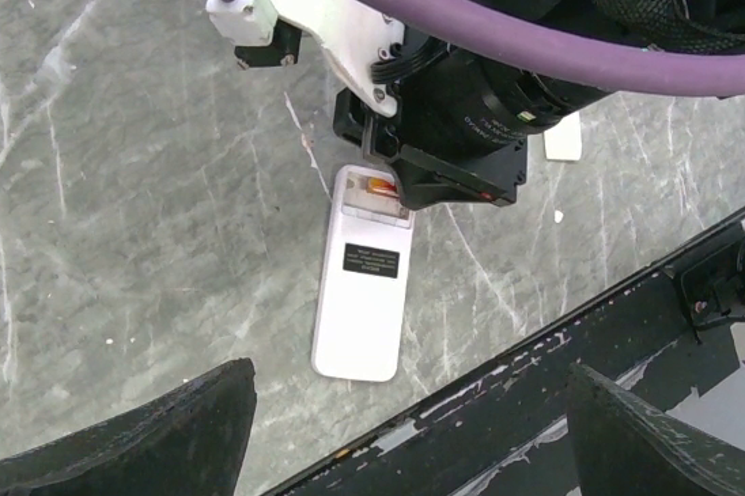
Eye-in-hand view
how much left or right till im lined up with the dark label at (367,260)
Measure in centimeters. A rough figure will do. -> 4 cm to the left to line up with the dark label at (367,260).
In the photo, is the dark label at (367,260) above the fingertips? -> Yes.
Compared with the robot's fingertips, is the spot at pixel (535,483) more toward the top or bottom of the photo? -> The spot at pixel (535,483) is closer to the bottom edge than the robot's fingertips.
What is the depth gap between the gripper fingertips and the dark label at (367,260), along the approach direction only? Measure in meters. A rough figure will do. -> Around 0.17 m to go.
